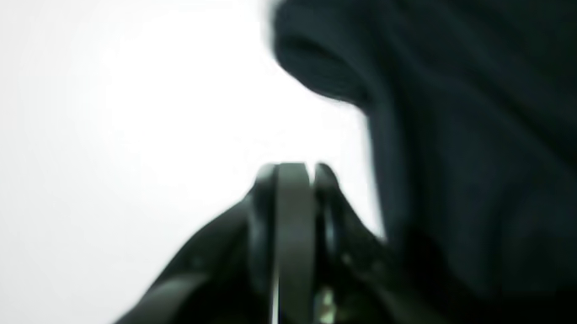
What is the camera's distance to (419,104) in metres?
0.195

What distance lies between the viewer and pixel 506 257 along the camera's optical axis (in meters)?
0.170

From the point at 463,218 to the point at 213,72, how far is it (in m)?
0.170

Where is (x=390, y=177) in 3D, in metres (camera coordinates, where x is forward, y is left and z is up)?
(0.194, -0.043, -0.007)

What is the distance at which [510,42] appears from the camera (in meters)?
0.187

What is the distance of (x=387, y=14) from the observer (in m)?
0.213

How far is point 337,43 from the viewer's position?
219 mm

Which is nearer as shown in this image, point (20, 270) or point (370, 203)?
point (370, 203)

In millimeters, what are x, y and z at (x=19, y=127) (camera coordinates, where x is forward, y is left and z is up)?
(379, 217, 27)

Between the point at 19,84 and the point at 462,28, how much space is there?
349 millimetres

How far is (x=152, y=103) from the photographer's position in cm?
30.5

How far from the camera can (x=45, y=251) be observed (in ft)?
1.102

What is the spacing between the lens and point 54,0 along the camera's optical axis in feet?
1.235

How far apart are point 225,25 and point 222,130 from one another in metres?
0.062

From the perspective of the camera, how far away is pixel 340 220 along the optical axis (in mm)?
93

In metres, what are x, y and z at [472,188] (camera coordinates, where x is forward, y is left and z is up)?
(0.180, -0.073, -0.011)

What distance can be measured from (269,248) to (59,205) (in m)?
0.298

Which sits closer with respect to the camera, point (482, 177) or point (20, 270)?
point (482, 177)

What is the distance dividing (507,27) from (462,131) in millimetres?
45

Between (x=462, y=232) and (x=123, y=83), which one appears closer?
(x=462, y=232)

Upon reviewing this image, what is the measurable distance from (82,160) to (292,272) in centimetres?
28.5
